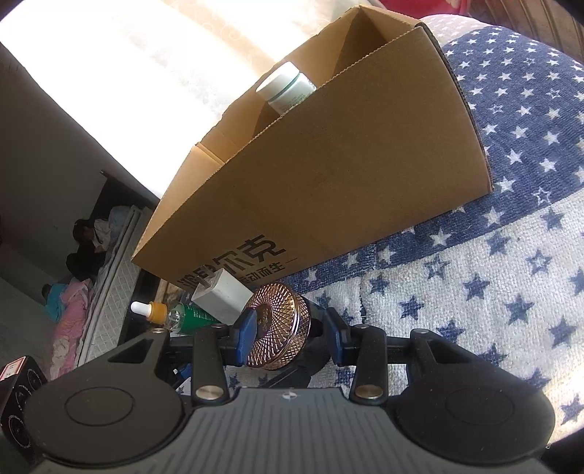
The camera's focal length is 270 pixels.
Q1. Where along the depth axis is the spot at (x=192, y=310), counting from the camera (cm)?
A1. Approximately 24.8 centimetres

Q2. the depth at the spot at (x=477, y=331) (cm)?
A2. Approximately 10.4 centimetres

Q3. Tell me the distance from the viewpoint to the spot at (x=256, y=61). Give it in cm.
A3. Approximately 78.0 centimetres

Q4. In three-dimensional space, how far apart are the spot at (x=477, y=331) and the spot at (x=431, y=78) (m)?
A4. Approximately 0.118 metres

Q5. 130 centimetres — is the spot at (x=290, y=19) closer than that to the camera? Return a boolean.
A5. True

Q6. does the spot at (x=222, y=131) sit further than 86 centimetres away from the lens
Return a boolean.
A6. False

